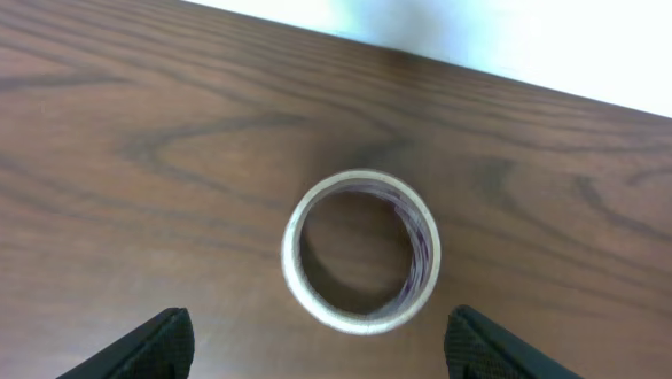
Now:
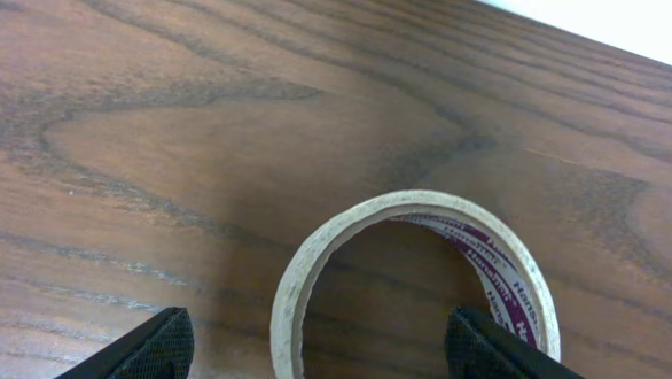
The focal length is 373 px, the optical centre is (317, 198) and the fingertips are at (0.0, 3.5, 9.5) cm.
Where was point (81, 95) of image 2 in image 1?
[170, 128]
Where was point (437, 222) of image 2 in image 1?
[374, 189]
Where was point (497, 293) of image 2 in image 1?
[412, 230]
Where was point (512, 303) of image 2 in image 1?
[419, 234]
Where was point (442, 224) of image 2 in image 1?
[377, 190]
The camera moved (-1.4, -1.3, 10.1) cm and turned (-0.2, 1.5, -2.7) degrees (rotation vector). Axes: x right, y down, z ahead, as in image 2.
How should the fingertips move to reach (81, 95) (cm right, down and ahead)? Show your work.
Match in image 1: (170, 128)
Lens distortion: small
Corrected for the turn = (170, 128) rotated by (0.2, -1.5, 2.7) degrees = (162, 119)
Parallax in x = 162 - 81 = 81 px
Pixels from centre = 162 - 317 = -155 px
Depth = (focal length × move right - pixels from centre × move ahead) / parallax = (373 × (-1.4) - (-155) × 10.1) / 81 = (-522.2 - (-1565.5)) / 81 = 1043.3 / 81 = 12.9 cm
Right of the camera = (x - centre x) × depth / focal length = (81 - 317) × 12.9 / 373 = -8.2 cm
Down from the camera = (y - centre y) × depth / focal length = (95 - 198) × 12.9 / 373 = -3.6 cm
From the fingertips = (right, down, depth) - fingertips = (-8.2, -3.6, 12.9) - (0.0, 3.5, 9.5) = (-8.2, -7.1, 3.4) cm
Between the fingers? no
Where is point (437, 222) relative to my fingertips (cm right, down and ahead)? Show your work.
Match in image 1: (374, 189)
Lens distortion: small
Corrected for the turn = (374, 189) rotated by (0.2, -1.5, 2.7) degrees = (364, 190)
Parallax in x = 364 - 437 = -73 px
Pixels from centre = 364 - 317 = 47 px
Depth = (focal length × move right - pixels from centre × move ahead) / parallax = (373 × (-1.4) - 47 × 10.1) / (-73) = (-522.2 - 474.7) / (-73) = -996.9 / (-73) = 13.7 cm
Right of the camera = (x - centre x) × depth / focal length = (437 - 317) × 13.7 / 373 = 4.4 cm
Down from the camera = (y - centre y) × depth / focal length = (222 - 198) × 13.7 / 373 = 0.9 cm
From the fingertips = (right, down, depth) - fingertips = (4.4, 0.9, 13.7) - (0.0, 3.5, 9.5) = (4.4, -2.6, 4.2) cm
Between the fingers? no
